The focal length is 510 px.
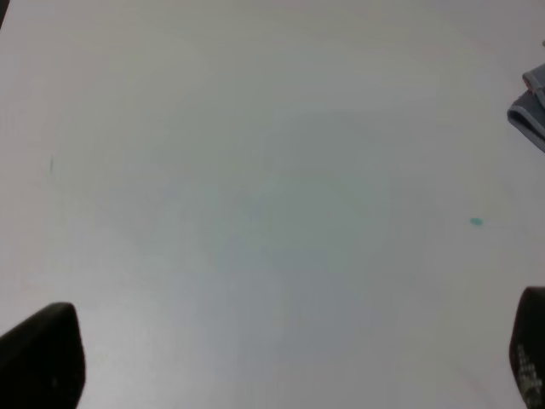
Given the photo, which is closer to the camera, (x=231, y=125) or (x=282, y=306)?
(x=282, y=306)

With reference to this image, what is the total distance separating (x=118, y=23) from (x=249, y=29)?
13.3 centimetres

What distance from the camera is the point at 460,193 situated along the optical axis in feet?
1.364

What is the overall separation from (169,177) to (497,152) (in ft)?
0.904

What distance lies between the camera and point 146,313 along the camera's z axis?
1.177ft

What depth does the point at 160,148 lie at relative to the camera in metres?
0.440

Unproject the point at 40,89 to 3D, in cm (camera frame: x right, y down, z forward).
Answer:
(-21.6, -10.8, 47.8)

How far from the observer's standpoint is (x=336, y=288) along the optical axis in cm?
36.9

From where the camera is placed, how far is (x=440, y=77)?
0.489m

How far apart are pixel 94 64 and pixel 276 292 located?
0.959 ft

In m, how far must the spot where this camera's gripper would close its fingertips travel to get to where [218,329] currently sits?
0.238

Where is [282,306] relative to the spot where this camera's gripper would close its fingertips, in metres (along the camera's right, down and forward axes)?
(0.001, 0.039, 0.237)

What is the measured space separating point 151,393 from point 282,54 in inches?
13.02

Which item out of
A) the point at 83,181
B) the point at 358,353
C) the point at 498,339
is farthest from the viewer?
the point at 83,181

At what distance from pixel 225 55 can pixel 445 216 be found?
259 mm

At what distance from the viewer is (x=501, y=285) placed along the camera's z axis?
0.372 meters

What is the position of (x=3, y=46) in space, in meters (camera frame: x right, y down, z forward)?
(-0.267, -0.157, 0.510)

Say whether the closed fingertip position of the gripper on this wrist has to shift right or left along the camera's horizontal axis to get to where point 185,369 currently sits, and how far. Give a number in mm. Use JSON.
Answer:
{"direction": "left", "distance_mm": 63}

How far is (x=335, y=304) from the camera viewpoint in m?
0.362

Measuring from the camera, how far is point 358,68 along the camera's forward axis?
496 mm

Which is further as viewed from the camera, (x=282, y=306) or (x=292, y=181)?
(x=292, y=181)

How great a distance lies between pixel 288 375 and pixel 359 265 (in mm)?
96

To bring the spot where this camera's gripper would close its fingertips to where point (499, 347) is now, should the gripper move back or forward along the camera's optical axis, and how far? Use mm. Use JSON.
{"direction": "back", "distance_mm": 24}

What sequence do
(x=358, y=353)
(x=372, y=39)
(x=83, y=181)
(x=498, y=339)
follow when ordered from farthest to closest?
(x=372, y=39) → (x=83, y=181) → (x=358, y=353) → (x=498, y=339)

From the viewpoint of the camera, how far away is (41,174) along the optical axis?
42.5cm

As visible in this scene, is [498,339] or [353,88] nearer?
[498,339]

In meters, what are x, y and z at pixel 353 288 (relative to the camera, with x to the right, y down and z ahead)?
(0.055, 0.058, 0.369)
